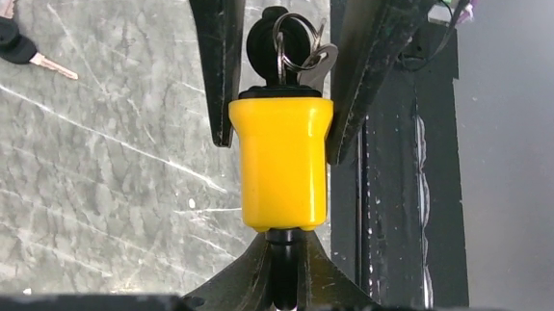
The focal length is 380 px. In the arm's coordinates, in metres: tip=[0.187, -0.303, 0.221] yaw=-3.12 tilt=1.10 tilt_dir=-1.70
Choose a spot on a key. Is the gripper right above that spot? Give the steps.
Key: at (322, 58)
Going straight down, the gripper lands at: (292, 234)
Error right in the image ≈ 0.002 m
Error up in the image ≈ 0.059 m
Image right, in the arm's axes = (cos(yaw), sin(yaw)) = (cos(-3.12), sin(-3.12)) = (-1.000, -0.022)
Image up, in the arm's axes = (-sin(yaw), cos(yaw)) = (0.022, -1.000)
Move = error right * image right + error up * image up = 0.002 * (-1.000, -0.022) + 0.059 * (0.022, -1.000) = (-0.001, -0.059) m
Target = tip + move = (0.187, -0.303) + (-0.001, -0.059) = (0.186, -0.362) m
Length of the move = sqrt((-0.001)^2 + (-0.059)^2) = 0.059 m
Lined up (within 0.02 m)? 0.059 >= 0.02, so no
